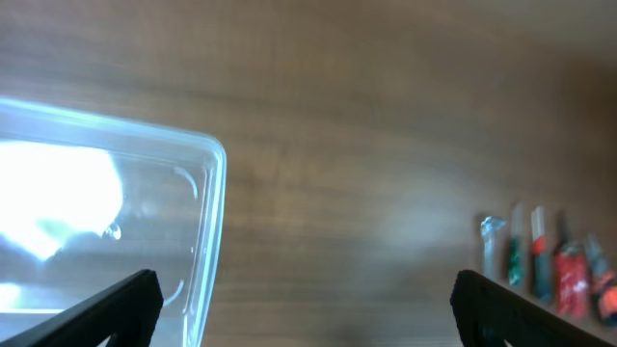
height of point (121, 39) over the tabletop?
0.0 centimetres.
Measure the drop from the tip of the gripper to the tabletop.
27.7 centimetres.
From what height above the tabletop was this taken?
37.1 centimetres.
